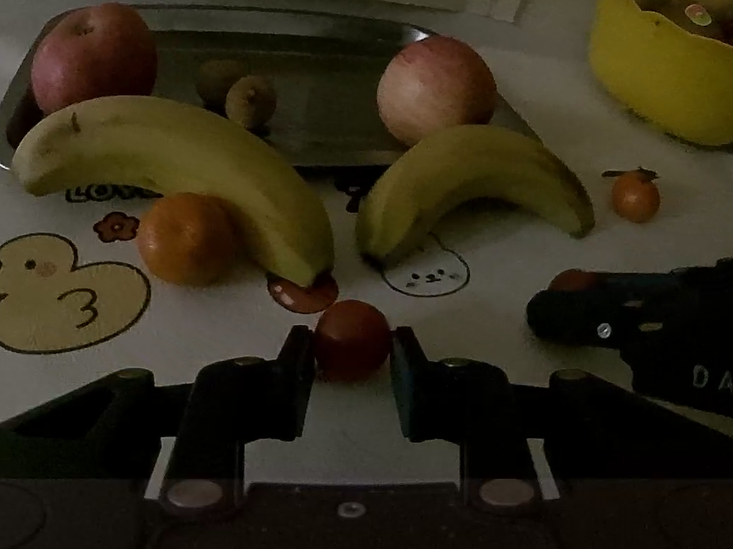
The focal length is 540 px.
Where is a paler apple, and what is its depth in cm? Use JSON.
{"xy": [434, 89], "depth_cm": 25.5}
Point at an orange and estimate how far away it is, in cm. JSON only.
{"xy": [186, 237], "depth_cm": 17.7}
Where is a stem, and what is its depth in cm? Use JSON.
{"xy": [643, 174], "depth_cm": 28.2}
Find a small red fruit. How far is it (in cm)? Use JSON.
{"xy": [351, 340], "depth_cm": 15.2}
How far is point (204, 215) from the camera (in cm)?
18.3
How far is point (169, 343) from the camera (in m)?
0.171
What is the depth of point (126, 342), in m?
0.167
